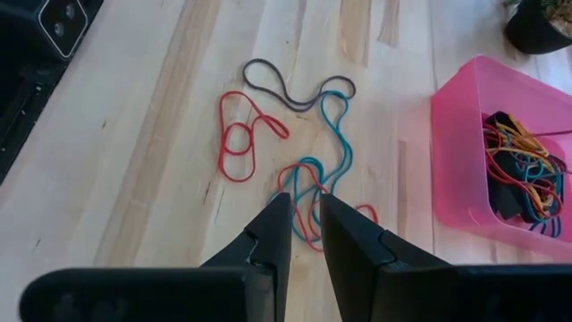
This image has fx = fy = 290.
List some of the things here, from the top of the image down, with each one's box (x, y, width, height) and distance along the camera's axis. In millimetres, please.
1. black plant pot: [505, 0, 67, 54]; 433 mm
2. black electronic device: [0, 0, 103, 182]; 197 mm
3. pink plastic bin: [432, 56, 140, 204]; 347 mm
4. red rubber band: [484, 123, 78, 94]; 313 mm
5. blue rubber band: [523, 156, 40, 82]; 350 mm
6. red rubber band: [277, 163, 102, 89]; 253 mm

